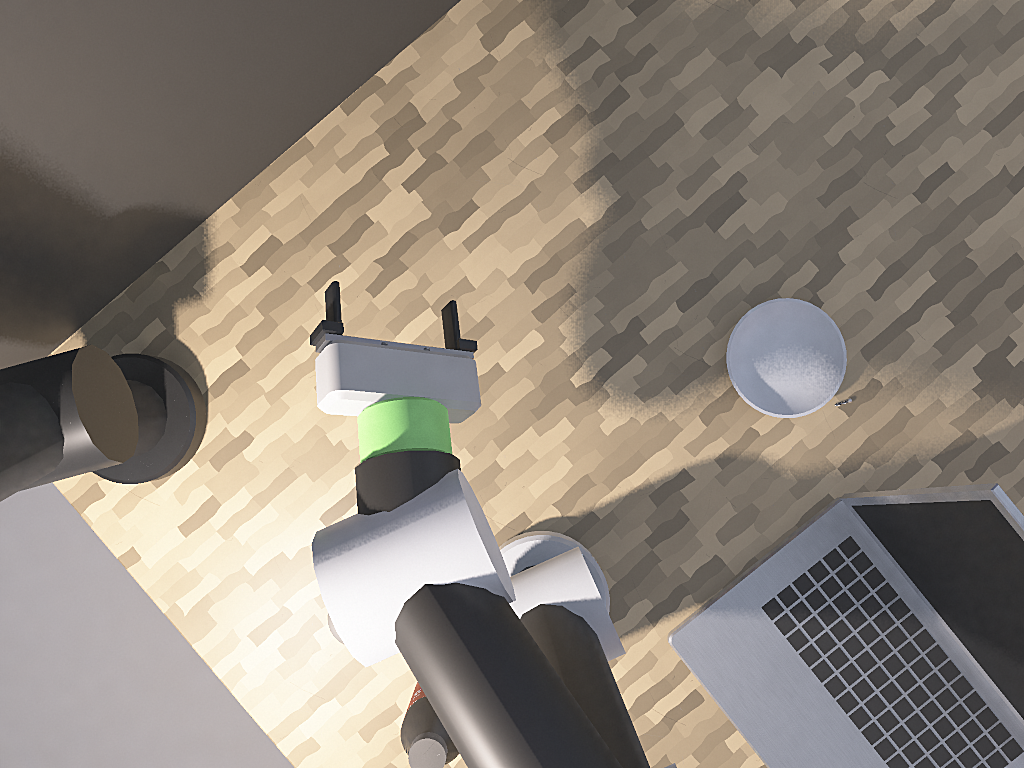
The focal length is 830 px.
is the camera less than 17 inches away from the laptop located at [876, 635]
no
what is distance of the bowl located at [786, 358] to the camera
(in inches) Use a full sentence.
The bowl located at [786, 358] sits 32.3 inches from the camera.
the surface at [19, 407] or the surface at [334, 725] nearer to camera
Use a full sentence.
Measured from the camera, the closer of the surface at [19, 407] and the surface at [334, 725] is the surface at [19, 407].
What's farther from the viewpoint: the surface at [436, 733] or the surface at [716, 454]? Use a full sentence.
Between the surface at [436, 733] and the surface at [716, 454], the greater distance from the camera belongs to the surface at [716, 454].
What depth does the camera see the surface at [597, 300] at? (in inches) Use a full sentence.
The surface at [597, 300] appears at a camera distance of 32.6 inches.
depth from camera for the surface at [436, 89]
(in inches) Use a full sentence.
From where the picture was taken, the surface at [436, 89] is about 32.9 inches away.
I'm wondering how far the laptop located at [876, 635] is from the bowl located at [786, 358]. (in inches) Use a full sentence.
The 3D distance between the bowl located at [786, 358] and the laptop located at [876, 635] comes to 11.0 inches.
